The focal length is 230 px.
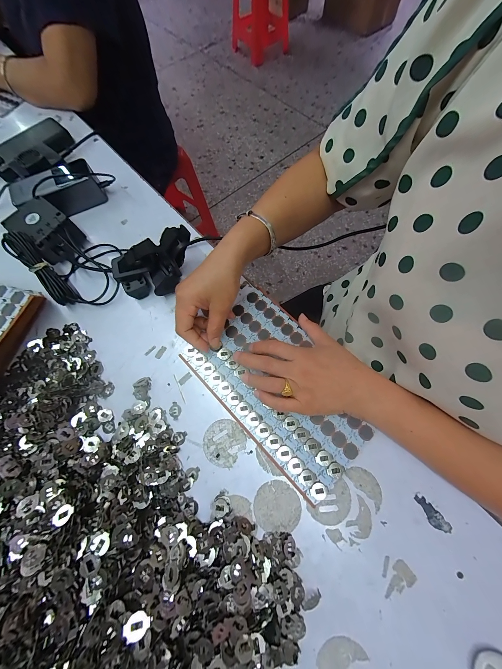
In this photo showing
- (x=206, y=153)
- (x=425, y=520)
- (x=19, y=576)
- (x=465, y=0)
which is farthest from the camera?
(x=206, y=153)

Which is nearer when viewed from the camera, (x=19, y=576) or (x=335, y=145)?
(x=19, y=576)

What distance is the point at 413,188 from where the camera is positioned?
0.688 ft

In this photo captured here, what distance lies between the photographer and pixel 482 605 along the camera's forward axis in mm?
243

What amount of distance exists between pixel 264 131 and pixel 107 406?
2.020 meters

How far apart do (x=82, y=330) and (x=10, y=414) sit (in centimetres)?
13.0

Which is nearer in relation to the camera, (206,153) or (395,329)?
(395,329)

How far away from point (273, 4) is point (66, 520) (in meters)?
2.966

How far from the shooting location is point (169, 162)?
0.869m

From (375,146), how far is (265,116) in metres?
1.953

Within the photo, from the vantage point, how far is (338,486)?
278mm

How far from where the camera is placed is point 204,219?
45.96 inches

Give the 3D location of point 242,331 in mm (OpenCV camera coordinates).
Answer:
(-12, -5, 344)

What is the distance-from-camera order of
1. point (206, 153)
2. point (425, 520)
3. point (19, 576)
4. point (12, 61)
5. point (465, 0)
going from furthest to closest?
point (206, 153)
point (12, 61)
point (425, 520)
point (19, 576)
point (465, 0)

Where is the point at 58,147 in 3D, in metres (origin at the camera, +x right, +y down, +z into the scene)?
(-0.384, -0.373, 0.467)

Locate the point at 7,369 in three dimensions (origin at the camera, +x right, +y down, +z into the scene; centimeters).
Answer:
(-34.9, 5.0, 33.6)

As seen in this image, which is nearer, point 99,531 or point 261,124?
point 99,531

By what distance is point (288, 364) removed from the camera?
0.945 ft

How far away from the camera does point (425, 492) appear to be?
10.85 inches

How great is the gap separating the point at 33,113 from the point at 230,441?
84.7 cm

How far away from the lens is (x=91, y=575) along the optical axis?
0.220 metres

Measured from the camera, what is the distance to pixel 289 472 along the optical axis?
0.930 ft

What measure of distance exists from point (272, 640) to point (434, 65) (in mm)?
518
